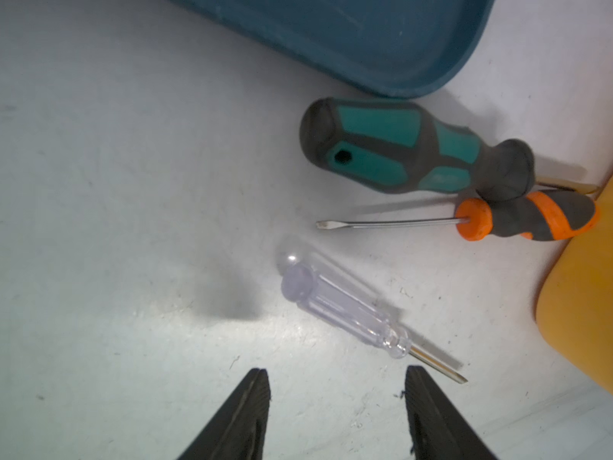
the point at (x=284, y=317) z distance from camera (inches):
4.7
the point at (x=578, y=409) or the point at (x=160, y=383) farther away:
point at (x=578, y=409)
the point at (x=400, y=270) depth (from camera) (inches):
5.0
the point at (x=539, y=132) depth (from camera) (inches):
4.8
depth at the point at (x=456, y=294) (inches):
5.6
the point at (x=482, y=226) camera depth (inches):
4.3
